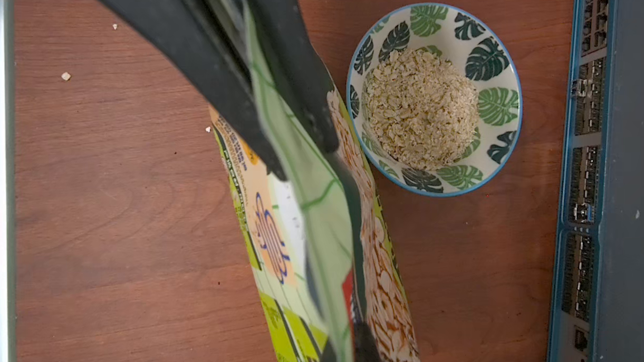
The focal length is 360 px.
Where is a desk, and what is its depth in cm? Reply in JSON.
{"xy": [111, 189], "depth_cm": 24.9}
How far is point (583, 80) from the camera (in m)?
0.300
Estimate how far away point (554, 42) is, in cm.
32.1
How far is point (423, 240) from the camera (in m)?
0.283
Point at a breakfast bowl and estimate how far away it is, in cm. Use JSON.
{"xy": [494, 63], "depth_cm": 25.6}
